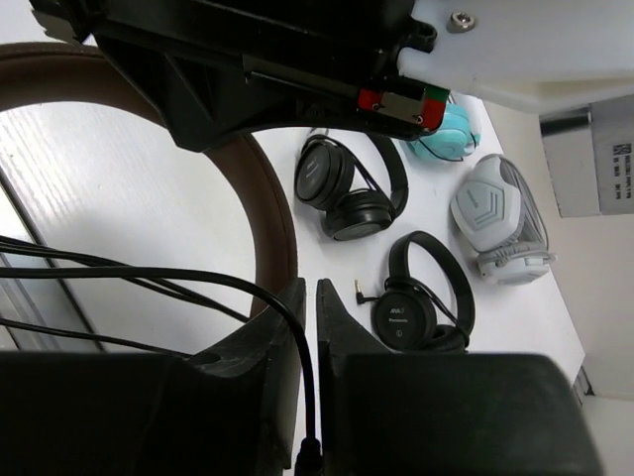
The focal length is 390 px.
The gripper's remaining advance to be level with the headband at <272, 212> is 34 millimeters.
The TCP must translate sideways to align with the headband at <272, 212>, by 17 millimeters left.
